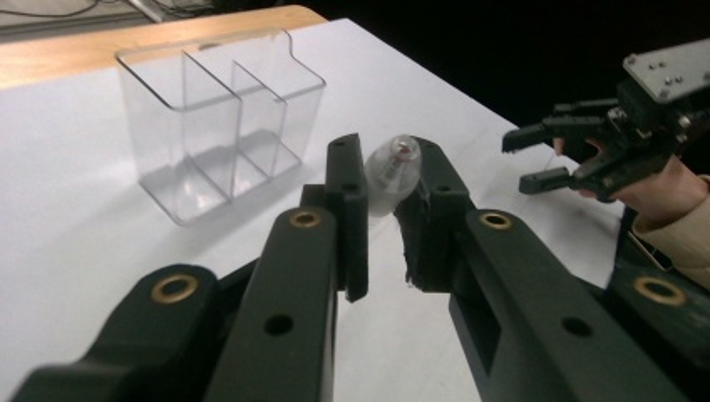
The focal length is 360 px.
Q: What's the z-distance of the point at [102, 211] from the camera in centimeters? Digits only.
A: 24.4
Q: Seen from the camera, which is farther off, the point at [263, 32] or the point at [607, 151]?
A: point at [607, 151]
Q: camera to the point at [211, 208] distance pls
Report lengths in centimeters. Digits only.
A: 27.1
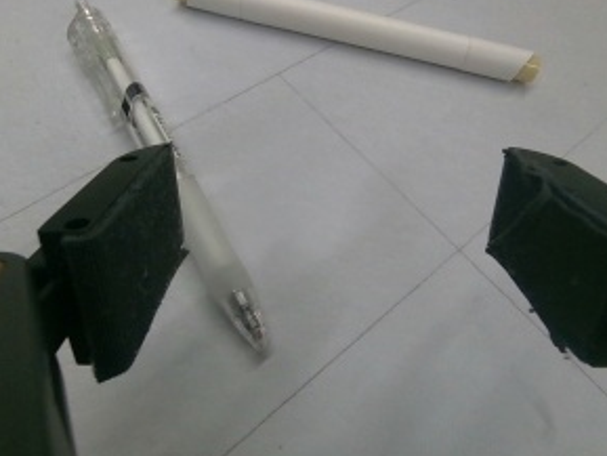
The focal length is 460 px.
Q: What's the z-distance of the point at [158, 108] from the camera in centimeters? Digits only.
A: 15.9
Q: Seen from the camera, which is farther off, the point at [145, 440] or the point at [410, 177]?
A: point at [410, 177]
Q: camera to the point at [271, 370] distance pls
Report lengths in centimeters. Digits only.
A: 12.1
